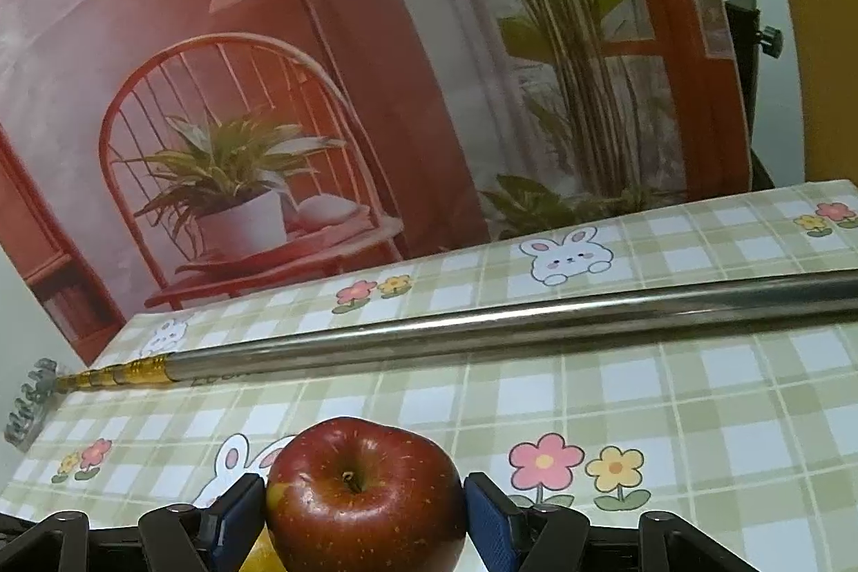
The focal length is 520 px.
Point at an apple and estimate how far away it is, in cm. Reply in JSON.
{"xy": [363, 501], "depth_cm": 12.5}
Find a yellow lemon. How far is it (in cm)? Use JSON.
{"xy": [259, 570], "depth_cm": 23.4}
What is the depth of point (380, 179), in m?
0.655
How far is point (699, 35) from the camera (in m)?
0.424
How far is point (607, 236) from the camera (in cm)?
40.7
